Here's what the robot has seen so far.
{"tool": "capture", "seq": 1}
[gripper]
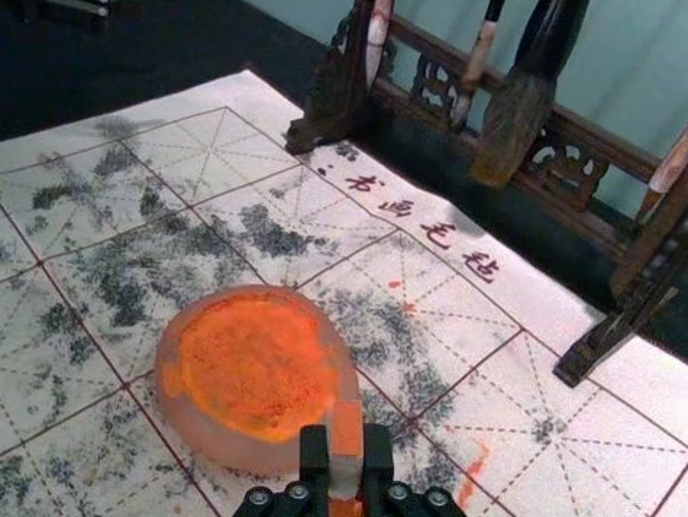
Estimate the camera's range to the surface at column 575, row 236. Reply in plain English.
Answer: The surface at column 575, row 236 sits about 16 inches away.
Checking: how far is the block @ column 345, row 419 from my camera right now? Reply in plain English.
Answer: Approximately 6 inches.
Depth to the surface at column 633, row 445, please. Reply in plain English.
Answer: Maybe 11 inches.
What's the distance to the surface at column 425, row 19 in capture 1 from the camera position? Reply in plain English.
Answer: Close to 20 inches.
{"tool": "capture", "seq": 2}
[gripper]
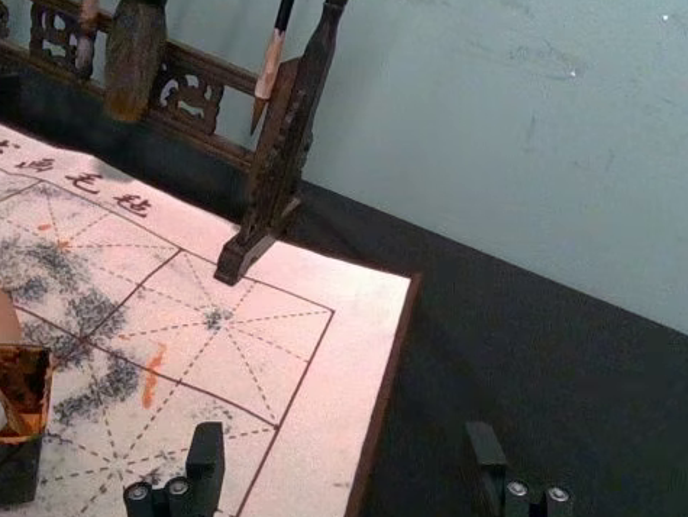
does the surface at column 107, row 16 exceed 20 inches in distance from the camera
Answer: no
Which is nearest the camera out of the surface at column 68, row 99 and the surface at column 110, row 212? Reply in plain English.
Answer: the surface at column 110, row 212
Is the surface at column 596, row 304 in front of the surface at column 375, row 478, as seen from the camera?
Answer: no
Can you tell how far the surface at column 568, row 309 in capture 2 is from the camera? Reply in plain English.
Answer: 17 inches.
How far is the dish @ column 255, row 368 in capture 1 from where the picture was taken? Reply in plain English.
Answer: I'd estimate 11 inches.
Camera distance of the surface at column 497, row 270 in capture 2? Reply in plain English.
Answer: Roughly 18 inches from the viewpoint.
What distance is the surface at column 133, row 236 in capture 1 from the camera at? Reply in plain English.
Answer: Roughly 14 inches.
